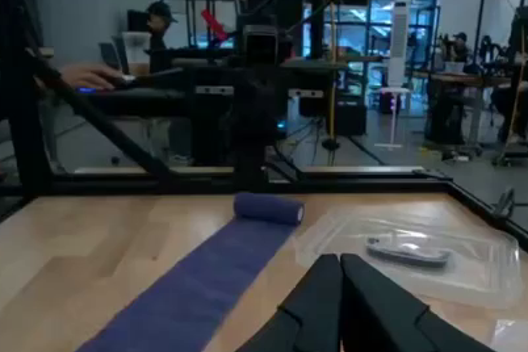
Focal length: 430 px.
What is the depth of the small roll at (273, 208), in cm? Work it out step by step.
Physical size ≈ 11.1 cm
Edges: (234, 202), (304, 213)
Apparent size = √((304 - 234)² + (213 - 202)²) = 71 px
Distance = focal length · physical size / apparent size = 430 · 11.1 / 71 = 67.2 cm
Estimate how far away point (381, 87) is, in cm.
513.2
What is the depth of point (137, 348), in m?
0.369
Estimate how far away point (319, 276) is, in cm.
9.1
